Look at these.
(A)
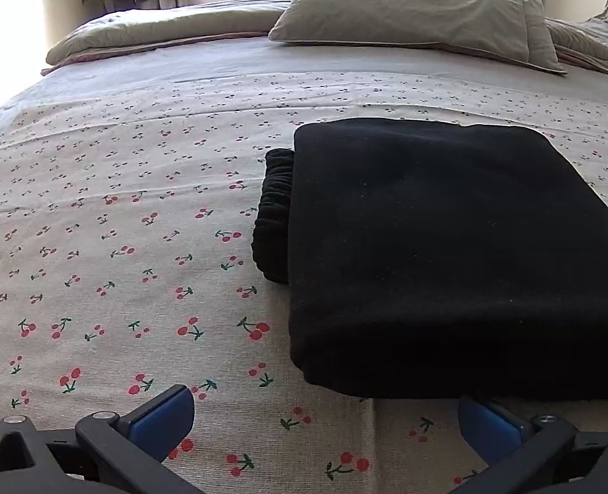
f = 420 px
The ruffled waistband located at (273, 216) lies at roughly twenty centimetres from the camera.
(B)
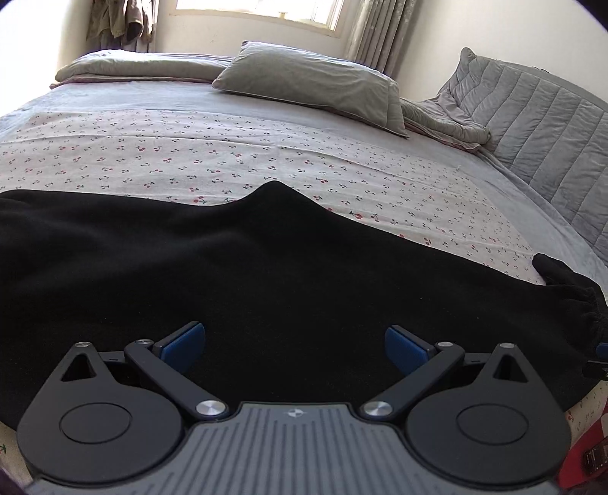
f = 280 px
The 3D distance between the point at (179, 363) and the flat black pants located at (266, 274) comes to thirteen centimetres.
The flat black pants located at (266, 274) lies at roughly twenty-three centimetres from the camera.
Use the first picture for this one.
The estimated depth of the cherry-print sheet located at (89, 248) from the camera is twenty-eight centimetres.
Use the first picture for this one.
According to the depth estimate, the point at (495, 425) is ten centimetres from the camera.
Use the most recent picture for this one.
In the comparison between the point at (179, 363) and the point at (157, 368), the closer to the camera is the point at (157, 368).
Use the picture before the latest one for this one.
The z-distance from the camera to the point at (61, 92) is seventy-eight centimetres.
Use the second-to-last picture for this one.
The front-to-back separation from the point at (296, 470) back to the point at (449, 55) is sixty-two centimetres.
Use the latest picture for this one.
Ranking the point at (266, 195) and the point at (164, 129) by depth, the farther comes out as the point at (164, 129).
